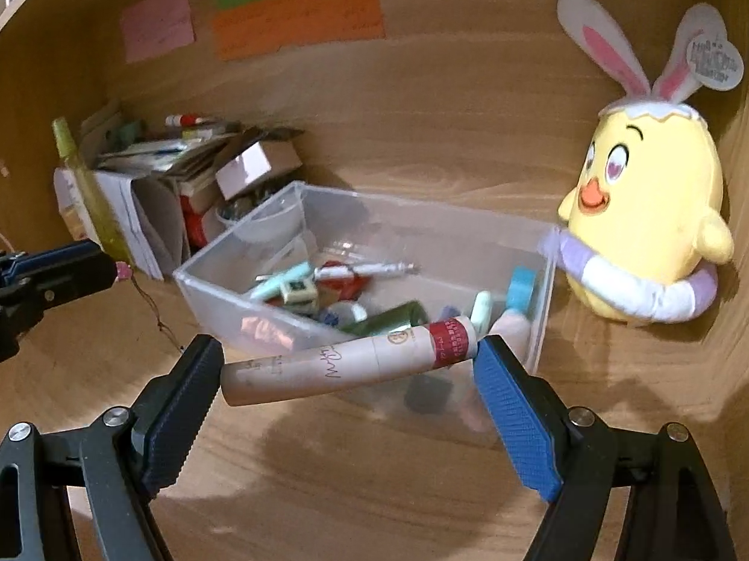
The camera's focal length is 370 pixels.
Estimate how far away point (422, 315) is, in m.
0.228
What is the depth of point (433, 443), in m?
0.208
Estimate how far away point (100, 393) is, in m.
0.265
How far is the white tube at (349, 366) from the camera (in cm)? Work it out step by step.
Physical size ≈ 1.5 cm
Edges: (344, 342), (354, 387)
Size in pixels = sqrt((354 - 344)^2 + (387 - 342)^2) = 46 px
Depth = focal length * physical size / size in pixels = 370 * 1.5 / 46 = 12.1 cm
